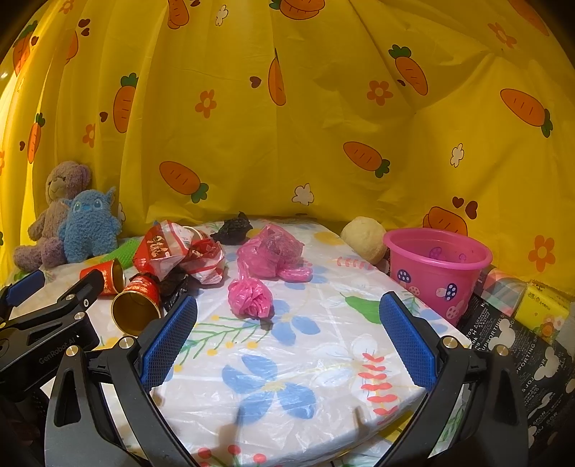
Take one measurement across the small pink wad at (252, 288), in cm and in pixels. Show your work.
Real size: about 6.2 cm
Edge pixels: (228, 285), (271, 292)
Size in the image = sqrt((271 - 228)^2 + (292 - 285)^2) = 44 px
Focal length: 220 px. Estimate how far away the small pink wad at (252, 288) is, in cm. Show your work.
Depth = focal length * real size / size in the image = 220 * 6.2 / 44 = 31.0 cm
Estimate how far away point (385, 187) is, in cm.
69.0
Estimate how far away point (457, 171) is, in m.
0.458
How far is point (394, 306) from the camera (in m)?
0.093
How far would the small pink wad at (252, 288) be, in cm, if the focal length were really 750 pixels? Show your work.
Depth = focal length * real size / size in the image = 750 * 6.2 / 44 = 105.7 cm
